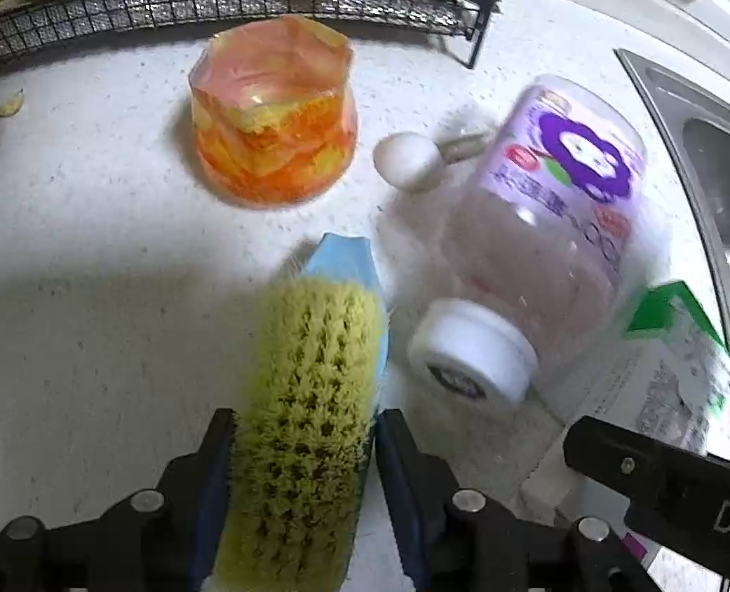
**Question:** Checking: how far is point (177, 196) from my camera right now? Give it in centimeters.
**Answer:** approx. 16.4 centimetres

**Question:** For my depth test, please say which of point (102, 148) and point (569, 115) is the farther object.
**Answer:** point (102, 148)

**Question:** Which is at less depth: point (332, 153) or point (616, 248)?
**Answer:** point (616, 248)

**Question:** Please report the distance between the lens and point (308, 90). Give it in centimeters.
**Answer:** approx. 12.9 centimetres

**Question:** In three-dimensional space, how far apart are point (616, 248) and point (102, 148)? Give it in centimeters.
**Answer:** approx. 21.9 centimetres

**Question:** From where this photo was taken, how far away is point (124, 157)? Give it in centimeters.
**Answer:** approx. 16.7 centimetres

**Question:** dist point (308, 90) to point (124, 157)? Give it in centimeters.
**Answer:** approx. 10.0 centimetres

